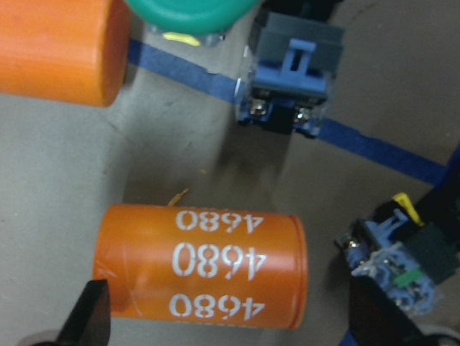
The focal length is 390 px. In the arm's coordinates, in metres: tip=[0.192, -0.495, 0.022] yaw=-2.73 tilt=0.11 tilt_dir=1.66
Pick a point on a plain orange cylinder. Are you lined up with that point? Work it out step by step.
Plain orange cylinder: at (14, 28)
Going straight down, the gripper lands at: (225, 286)
Gap right in the image ≈ -0.067 m
Gap up in the image ≈ 0.102 m
Image right, in the arm's axes = (cos(yaw), sin(yaw)) = (cos(-2.73), sin(-2.73)) = (-0.916, -0.400)
Image up, in the arm's axes = (-sin(yaw), cos(yaw)) = (0.400, -0.916)
Move = gap right · image right + gap up · image up = -0.067 · (-0.916, -0.400) + 0.102 · (0.400, -0.916) = (0.102, -0.067) m
Target = tip + move = (0.192, -0.495) + (0.102, -0.067) = (0.294, -0.562) m
Distance to move = √(0.102² + (-0.067)²) = 0.122 m
Lined up (within 0.02 m)? 0.122 ≥ 0.02, so no
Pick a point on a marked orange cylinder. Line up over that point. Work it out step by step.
Marked orange cylinder: at (201, 267)
Going straight down, the gripper lands at: (225, 286)
Gap right in the image ≈ -0.009 m
Gap up in the image ≈ 0.018 m
Image right, in the arm's axes = (cos(yaw), sin(yaw)) = (cos(-2.73), sin(-2.73)) = (-0.916, -0.400)
Image up, in the arm's axes = (-sin(yaw), cos(yaw)) = (0.400, -0.916)
Move = gap right · image right + gap up · image up = -0.009 · (-0.916, -0.400) + 0.018 · (0.400, -0.916) = (0.015, -0.013) m
Target = tip + move = (0.192, -0.495) + (0.015, -0.013) = (0.207, -0.508) m
Distance to move = √(0.015² + (-0.013)²) = 0.01985 m
Already lined up (within 0.02 m)? 0.01985 < 0.02, so yes
